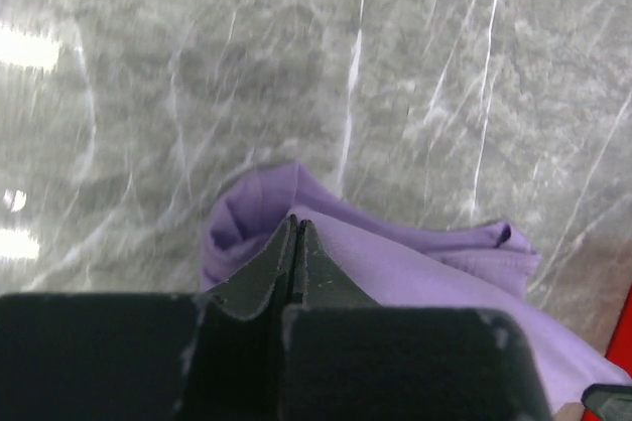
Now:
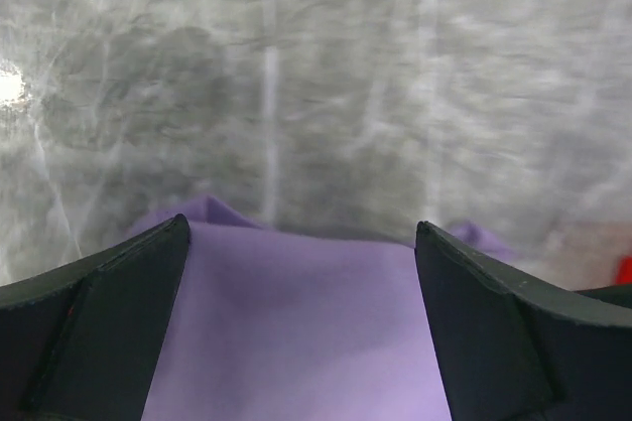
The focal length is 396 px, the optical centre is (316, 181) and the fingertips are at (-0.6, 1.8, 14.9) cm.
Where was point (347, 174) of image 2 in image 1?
[406, 150]
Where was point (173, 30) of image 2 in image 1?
[286, 7]
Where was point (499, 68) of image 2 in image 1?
[548, 73]
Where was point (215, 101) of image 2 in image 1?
[310, 70]
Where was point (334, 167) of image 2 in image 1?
[396, 142]
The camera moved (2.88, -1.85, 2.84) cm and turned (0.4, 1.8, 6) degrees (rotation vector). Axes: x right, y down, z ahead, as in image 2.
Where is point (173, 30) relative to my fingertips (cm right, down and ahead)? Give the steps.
Match in image 1: (286, 7)
Lens distortion: small
Without the rotation = (286, 7) rotated by (-0.4, -1.8, -6) degrees = (256, 14)
Shift in x = 256 - 173 = 83 px
Pixels from centre = 256 - 316 = -60 px
Depth = (focal length * move right - pixels from centre * move ahead) / shift = (396 * 2.88 - (-60) * 2.84) / 83 = (1140.48 - (-170.4)) / 83 = 1310.88 / 83 = 15.8 cm
Right of the camera = (x - centre x) * depth / focal length = (173 - 316) * 15.8 / 396 = -5.7 cm
Down from the camera = (y - centre y) * depth / focal length = (30 - 181) * 15.8 / 396 = -6.0 cm
Offset = (right, down, depth) - fingertips = (-5.7, -6.0, 15.8) - (-0.6, 1.8, 14.9) = (-5.1, -7.8, 0.9) cm
Between the fingers? no
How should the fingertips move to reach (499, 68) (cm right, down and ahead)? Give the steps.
Match in image 1: (548, 73)
Lens distortion: small, but the parallax is too slight for a reliable depth
Estimated depth ~ 25.6 cm
Right of the camera ~ 12.0 cm
Down from the camera ~ -7.4 cm
Offset = (right, down, depth) - fingertips = (12.0, -7.4, 25.6) - (-0.6, 1.8, 14.9) = (12.6, -9.2, 10.7) cm
Between the fingers? no
